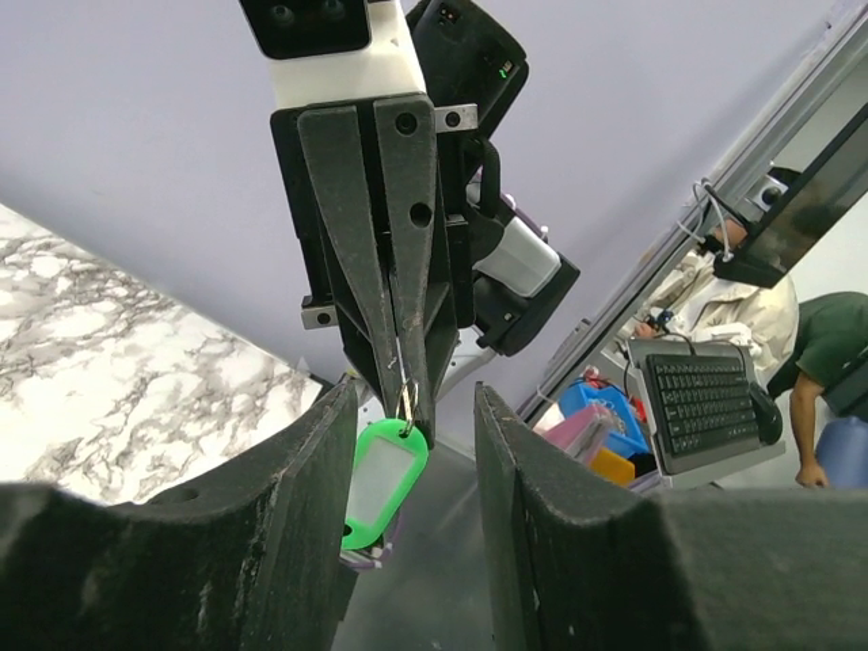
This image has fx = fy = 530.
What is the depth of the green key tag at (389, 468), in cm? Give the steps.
True size ≈ 3.5 cm
Edges: (379, 537), (397, 419)
Apparent size = √((397 - 379)² + (537 - 419)²) = 119 px
Depth = focal length · true size / apparent size = 530 · 3.5 / 119 = 15.6 cm
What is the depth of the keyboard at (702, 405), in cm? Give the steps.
True size ≈ 12.6 cm
Edges: (692, 356), (712, 447)
Apparent size = √((712 - 692)² + (447 - 356)²) = 93 px
Depth = focal length · true size / apparent size = 530 · 12.6 / 93 = 71.8 cm
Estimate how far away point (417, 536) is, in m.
0.751
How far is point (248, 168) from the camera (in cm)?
79.1
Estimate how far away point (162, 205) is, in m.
0.835
